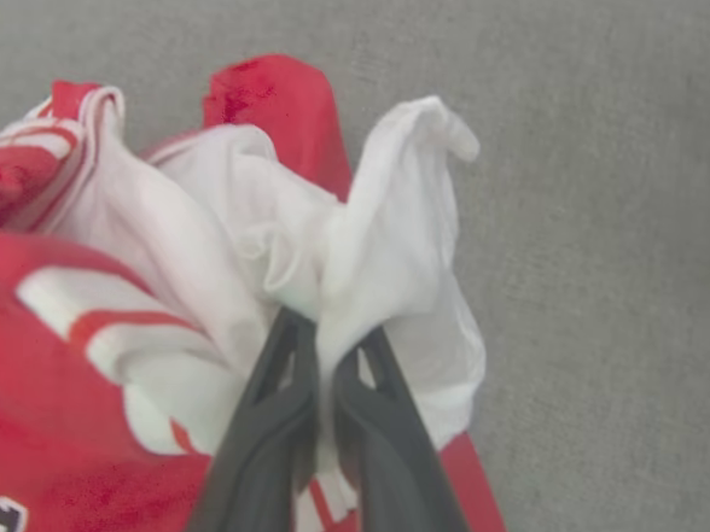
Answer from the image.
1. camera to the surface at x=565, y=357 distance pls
21.9 cm
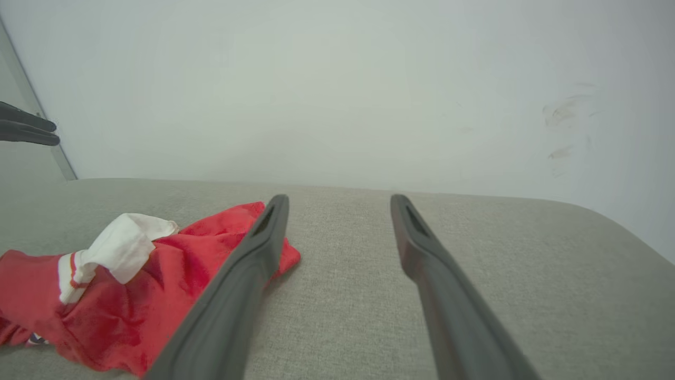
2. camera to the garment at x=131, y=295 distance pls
20.7 cm
